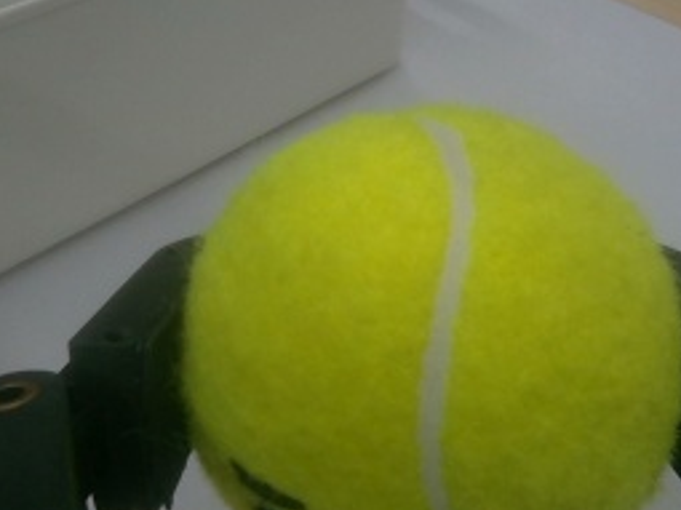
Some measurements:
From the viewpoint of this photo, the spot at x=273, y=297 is 5.7cm away.
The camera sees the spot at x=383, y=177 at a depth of 5.5cm.
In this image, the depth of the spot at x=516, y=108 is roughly 27.6cm.
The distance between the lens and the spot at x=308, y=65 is 25.4cm.
